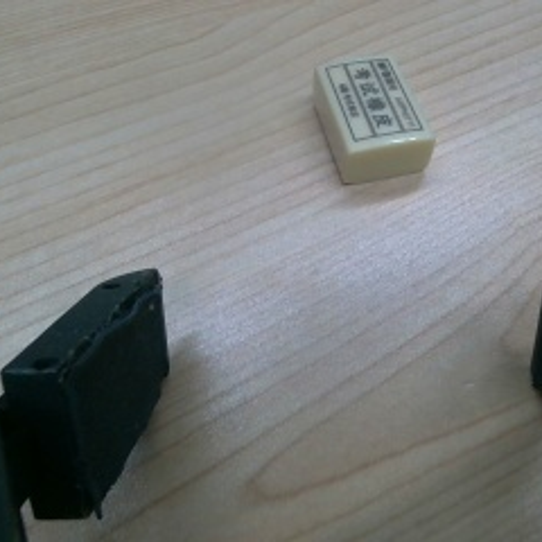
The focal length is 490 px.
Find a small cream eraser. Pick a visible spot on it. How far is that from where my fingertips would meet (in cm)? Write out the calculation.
Where the fingertips would meet: at (344, 303), depth ~ 11.4 cm
Small cream eraser: at (380, 138), depth ~ 11.8 cm
Forward = object depth - fingertip depth = 11.8 - 11.4 = 0.4 cm
Right of the fingertips ~ 0.9 cm
Down from the fingertips ~ -3.9 cm
Total distance = sqrt(forward**2 + right**2 + down**2) = sqrt(0.4**2 + 0.9**2 + (-3.9)**2) = 4.0 cm
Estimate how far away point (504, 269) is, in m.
0.115
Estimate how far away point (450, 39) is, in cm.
15.5
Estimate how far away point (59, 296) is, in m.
0.112
